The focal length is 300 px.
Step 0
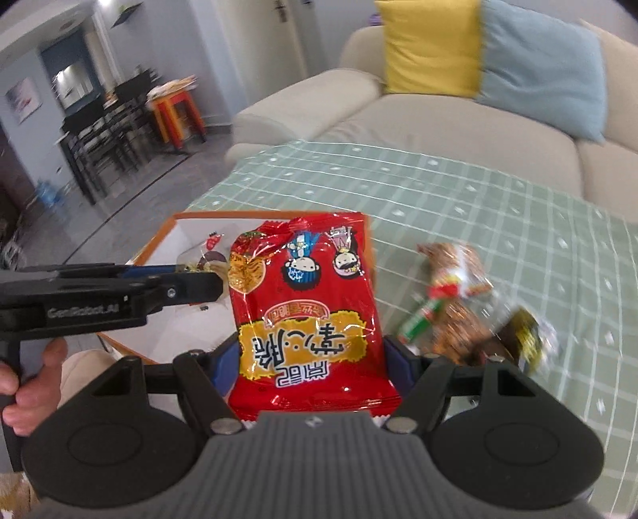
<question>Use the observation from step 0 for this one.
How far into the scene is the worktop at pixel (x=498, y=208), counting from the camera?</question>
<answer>43.7 cm</answer>
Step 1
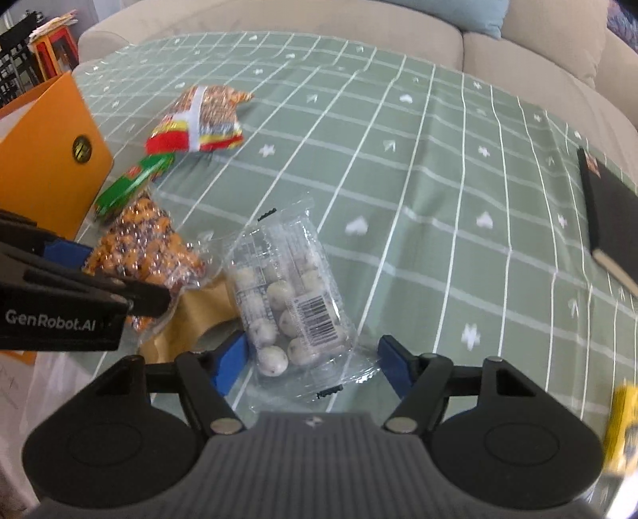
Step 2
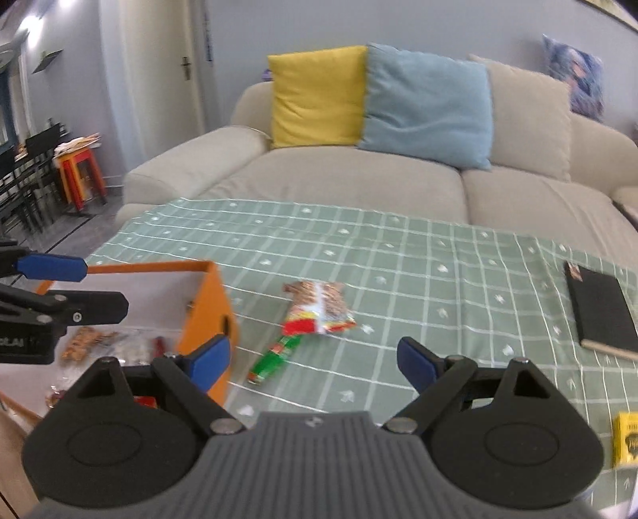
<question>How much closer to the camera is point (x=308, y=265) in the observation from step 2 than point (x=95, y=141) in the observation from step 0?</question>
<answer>184.5 cm</answer>
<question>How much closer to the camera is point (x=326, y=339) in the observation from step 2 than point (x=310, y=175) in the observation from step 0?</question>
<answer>27.1 cm</answer>
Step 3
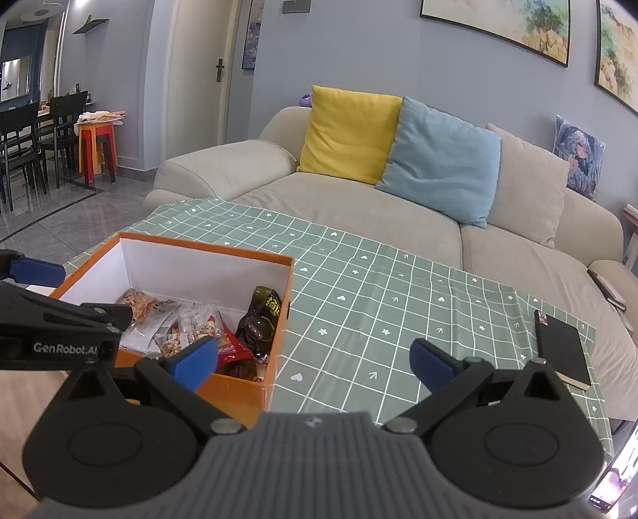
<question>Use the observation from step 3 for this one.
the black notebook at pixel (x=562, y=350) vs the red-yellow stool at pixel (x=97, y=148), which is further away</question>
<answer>the red-yellow stool</answer>
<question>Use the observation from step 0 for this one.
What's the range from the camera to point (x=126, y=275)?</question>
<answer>18.7 cm</answer>
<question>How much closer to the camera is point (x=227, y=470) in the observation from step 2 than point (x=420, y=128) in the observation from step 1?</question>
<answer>21.5 cm</answer>
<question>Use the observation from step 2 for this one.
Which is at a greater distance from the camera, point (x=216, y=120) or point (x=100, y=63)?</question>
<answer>point (x=216, y=120)</answer>
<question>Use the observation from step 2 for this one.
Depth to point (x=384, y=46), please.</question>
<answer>80.0 cm</answer>
